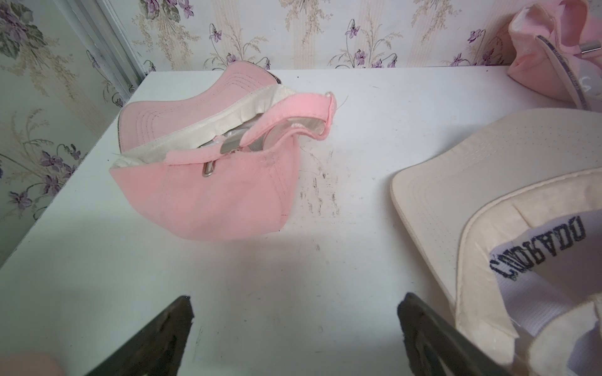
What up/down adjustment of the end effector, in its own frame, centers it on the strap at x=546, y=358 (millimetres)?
Go 70 mm down.

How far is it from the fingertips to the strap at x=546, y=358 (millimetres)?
Estimated at 180 mm.

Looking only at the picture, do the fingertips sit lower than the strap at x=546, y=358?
No.

